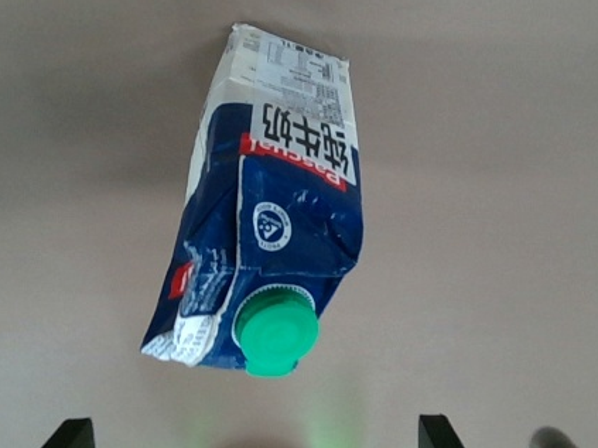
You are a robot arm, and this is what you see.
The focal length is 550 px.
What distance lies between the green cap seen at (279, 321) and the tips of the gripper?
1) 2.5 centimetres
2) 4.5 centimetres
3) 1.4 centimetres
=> 2
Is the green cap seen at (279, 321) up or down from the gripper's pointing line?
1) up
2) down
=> 1
